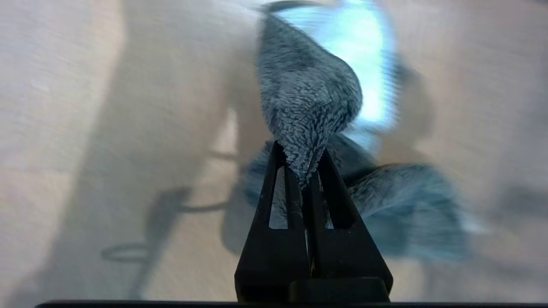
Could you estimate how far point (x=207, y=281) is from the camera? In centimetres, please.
26.8cm
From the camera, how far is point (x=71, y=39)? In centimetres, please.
19.9cm
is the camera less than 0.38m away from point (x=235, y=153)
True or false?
True
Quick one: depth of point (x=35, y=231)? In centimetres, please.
25.4cm
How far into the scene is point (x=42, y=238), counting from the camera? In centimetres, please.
25.6cm
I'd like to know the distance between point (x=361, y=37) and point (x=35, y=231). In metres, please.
0.318m
